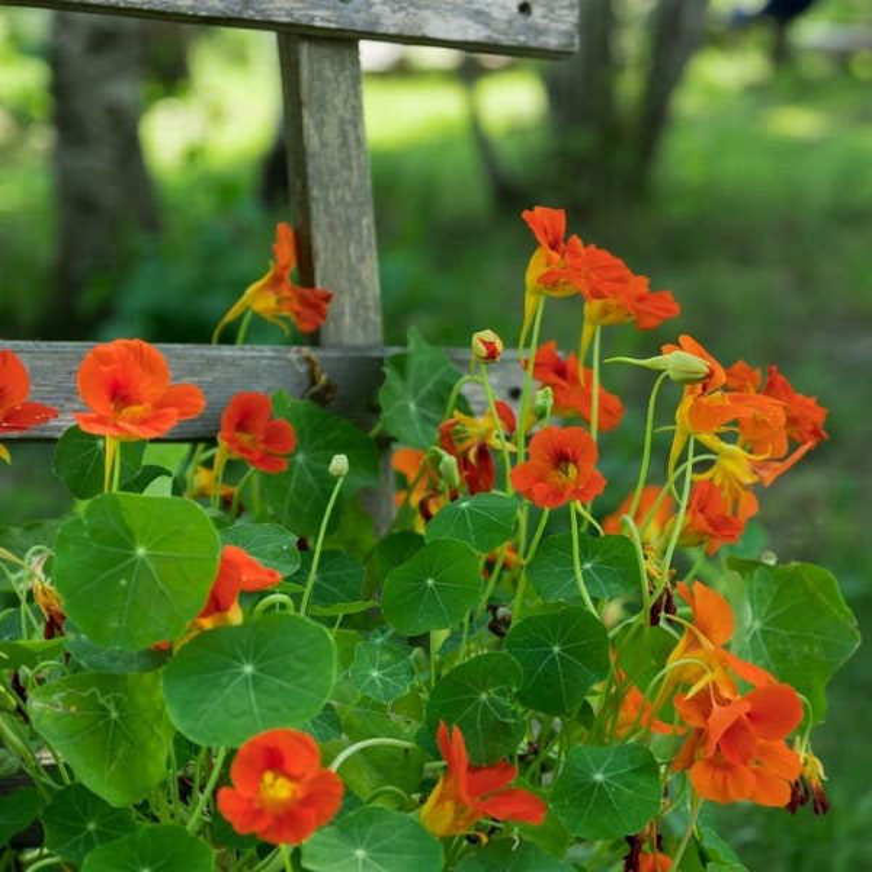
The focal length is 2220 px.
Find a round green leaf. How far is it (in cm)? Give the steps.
Pixel: (249, 679)
Edge pixels: (167, 707), (334, 651)
Apparent span = √((334 - 167)² + (707 - 651)²) = 176 px
True span ≈ 6.8 cm
Depth = focal length · true span / apparent span = 2220 · 6.8 / 176 = 85.8 cm
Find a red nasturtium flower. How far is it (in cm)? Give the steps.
Pixel: (132, 393)
Edge pixels: (77, 377), (201, 412)
Apparent span = √((201 - 77)² + (412 - 377)²) = 129 px
True span ≈ 5.2 cm
Depth = focal length · true span / apparent span = 2220 · 5.2 / 129 = 89.5 cm
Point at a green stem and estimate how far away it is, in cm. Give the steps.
Pixel: (528, 381)
Edge pixels: (510, 491), (539, 297)
Apparent span = √((539 - 510)² + (491 - 297)²) = 196 px
True span ≈ 9.3 cm
Depth = focal length · true span / apparent span = 2220 · 9.3 / 196 = 105.3 cm
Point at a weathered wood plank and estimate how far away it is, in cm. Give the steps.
Pixel: (333, 185)
Edge pixels: (313, 39), (353, 345)
Apparent span = √((353 - 313)² + (345 - 39)²) = 309 px
True span ≈ 16.6 cm
Depth = focal length · true span / apparent span = 2220 · 16.6 / 309 = 119.3 cm
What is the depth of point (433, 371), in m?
1.172
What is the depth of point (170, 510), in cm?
85.3
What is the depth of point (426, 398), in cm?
116.8
